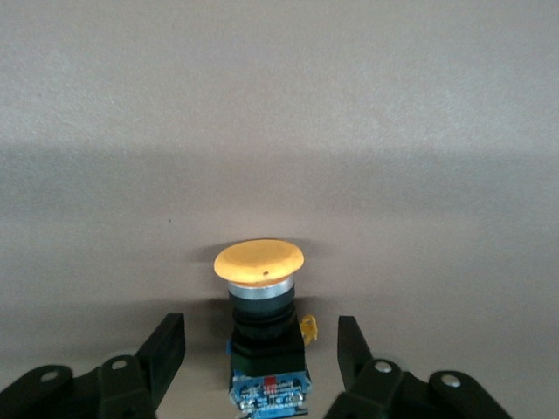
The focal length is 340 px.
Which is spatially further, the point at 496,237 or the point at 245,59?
the point at 496,237

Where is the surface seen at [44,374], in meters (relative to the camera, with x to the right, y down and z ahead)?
(-0.072, 0.049, 0.102)

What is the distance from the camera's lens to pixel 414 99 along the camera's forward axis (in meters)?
0.160

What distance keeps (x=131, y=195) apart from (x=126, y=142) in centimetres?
2.4

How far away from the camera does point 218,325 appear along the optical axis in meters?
0.171

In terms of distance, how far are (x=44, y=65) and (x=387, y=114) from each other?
152mm

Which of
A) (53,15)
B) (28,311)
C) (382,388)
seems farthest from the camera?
(28,311)

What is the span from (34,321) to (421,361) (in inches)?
7.86

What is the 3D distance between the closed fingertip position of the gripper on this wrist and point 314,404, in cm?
5.5

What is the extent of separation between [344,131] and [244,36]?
0.061m

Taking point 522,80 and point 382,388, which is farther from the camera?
point 522,80

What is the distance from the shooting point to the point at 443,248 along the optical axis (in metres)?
0.175

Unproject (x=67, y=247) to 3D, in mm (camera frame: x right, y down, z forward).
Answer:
(-100, 16, 156)

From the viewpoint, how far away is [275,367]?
5.61 inches

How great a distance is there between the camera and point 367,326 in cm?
17.9

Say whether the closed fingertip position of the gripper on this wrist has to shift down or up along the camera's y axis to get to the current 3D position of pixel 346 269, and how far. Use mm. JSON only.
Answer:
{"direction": "up", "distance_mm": 34}

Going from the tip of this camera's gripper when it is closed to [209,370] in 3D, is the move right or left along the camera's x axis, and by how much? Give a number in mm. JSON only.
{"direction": "left", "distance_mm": 27}

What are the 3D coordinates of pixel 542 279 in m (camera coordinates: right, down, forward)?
(0.143, 0.037, 0.185)

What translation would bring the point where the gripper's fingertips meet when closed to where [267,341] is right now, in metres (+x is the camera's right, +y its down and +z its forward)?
(0.004, -0.008, -0.022)

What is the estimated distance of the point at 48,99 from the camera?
0.144 m

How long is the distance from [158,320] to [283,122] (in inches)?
4.49

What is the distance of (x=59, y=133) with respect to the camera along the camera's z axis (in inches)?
5.79

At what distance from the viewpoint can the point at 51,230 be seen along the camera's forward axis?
154mm

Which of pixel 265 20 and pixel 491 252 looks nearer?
pixel 265 20

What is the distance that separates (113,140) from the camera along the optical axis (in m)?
0.150

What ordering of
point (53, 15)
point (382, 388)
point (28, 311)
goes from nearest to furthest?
point (382, 388), point (53, 15), point (28, 311)
